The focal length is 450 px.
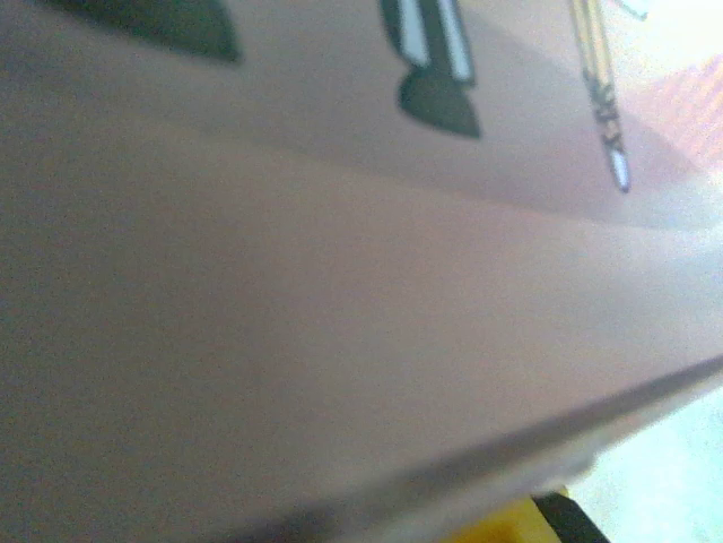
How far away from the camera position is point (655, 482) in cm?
22.7

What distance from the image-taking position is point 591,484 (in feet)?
0.610

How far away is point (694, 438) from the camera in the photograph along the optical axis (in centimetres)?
27.2
